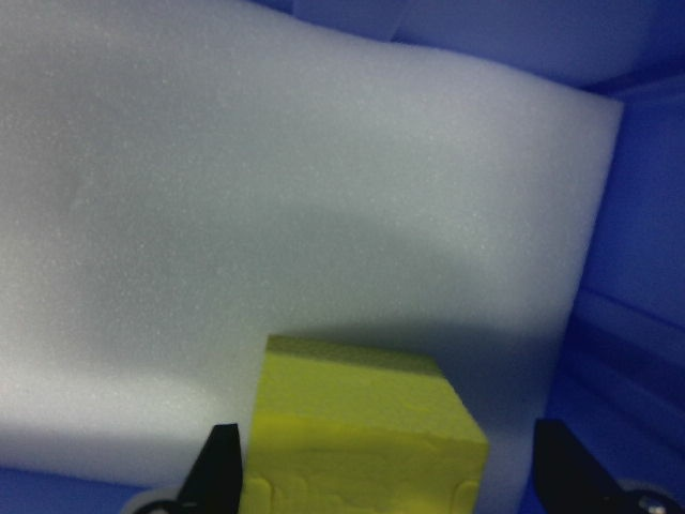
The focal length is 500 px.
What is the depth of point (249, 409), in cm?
18.2
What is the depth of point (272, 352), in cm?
16.7
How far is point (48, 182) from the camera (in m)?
0.16
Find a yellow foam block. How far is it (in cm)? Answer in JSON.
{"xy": [362, 431], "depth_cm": 13.1}
